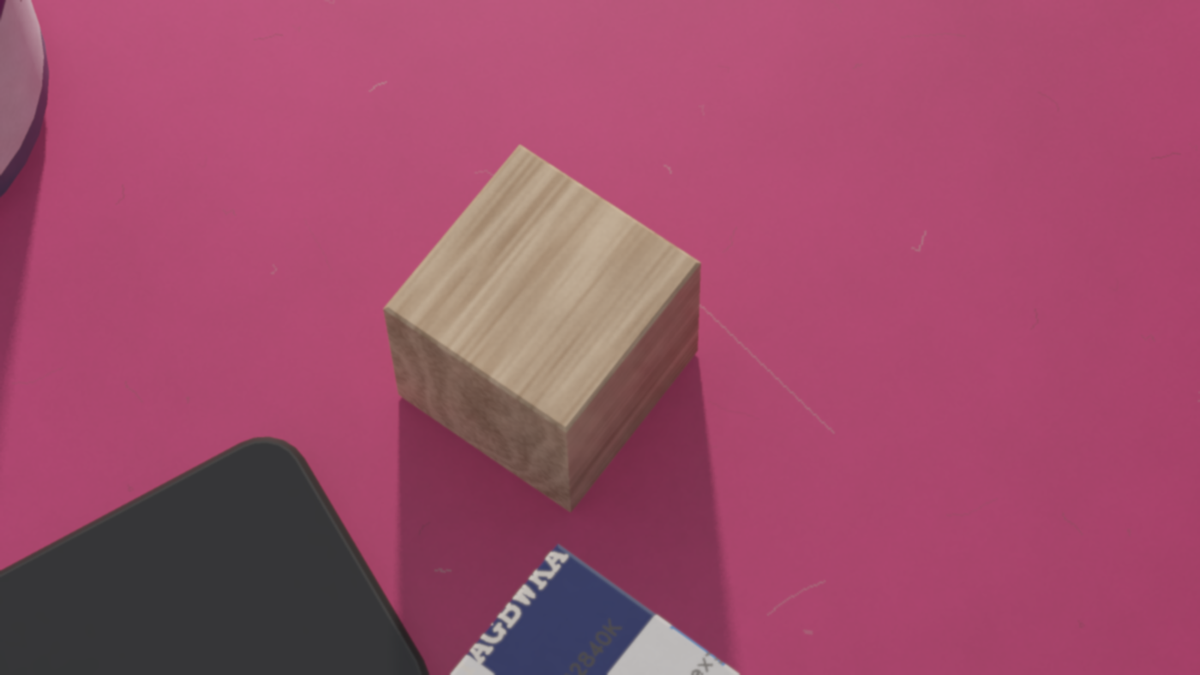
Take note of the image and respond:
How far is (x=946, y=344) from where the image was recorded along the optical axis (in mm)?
680

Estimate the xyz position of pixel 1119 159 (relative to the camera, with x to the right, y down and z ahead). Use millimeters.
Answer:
(108, -37, 697)

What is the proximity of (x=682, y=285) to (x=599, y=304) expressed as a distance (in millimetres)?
16

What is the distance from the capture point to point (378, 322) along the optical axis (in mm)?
684

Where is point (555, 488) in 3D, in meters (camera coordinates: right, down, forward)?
(-0.009, 0.030, 0.660)

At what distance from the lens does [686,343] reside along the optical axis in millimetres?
668

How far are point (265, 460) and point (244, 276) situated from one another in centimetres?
4.5

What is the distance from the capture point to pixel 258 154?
2.296ft

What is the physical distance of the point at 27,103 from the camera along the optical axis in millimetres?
682

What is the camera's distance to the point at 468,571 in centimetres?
66.2

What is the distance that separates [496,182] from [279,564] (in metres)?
0.086

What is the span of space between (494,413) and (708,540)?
52 mm

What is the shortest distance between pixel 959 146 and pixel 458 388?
125 mm

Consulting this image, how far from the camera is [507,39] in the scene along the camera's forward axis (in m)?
0.710

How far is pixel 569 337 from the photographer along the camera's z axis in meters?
0.635

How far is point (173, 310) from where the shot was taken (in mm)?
686

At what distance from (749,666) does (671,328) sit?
6.8 cm

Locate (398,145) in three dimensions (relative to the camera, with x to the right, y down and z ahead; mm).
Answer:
(-42, -40, 700)
